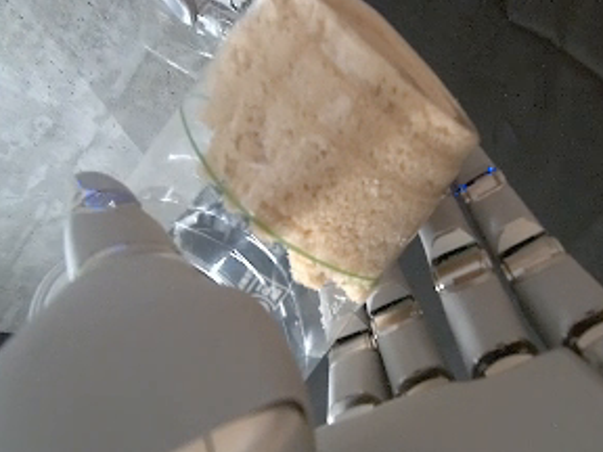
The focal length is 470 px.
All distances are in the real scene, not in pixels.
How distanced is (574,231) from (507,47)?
26.4 cm

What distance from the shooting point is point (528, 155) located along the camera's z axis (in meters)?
0.524

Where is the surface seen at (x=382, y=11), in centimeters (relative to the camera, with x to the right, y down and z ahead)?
(14.6, -34.0, 83.1)

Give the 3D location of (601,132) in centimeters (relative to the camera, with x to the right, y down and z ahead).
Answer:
(31.8, -9.0, 46.9)

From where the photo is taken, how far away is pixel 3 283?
1341mm

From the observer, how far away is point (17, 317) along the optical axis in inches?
56.85

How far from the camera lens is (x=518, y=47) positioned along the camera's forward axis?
1.940ft

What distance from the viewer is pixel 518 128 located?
1.802 feet

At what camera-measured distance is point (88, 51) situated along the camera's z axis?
38.80 inches

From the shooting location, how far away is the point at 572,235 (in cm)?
45.5

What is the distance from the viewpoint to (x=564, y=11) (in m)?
0.554

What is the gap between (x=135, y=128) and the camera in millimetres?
1128

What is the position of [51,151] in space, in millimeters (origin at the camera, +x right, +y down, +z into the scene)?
(-546, -145, 1114)
